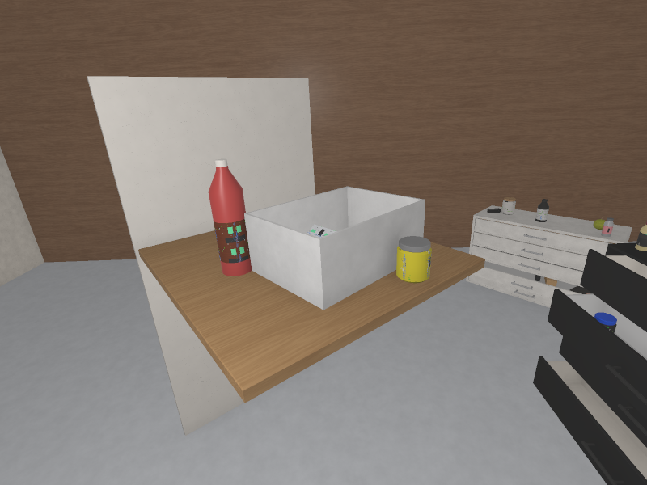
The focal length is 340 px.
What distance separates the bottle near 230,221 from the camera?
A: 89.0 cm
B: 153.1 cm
A
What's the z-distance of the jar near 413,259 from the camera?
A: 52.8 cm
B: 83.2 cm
B
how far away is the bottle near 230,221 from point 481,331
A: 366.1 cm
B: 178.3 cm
B
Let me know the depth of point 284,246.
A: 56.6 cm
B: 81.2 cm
B
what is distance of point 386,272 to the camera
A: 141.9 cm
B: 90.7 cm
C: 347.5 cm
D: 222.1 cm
B
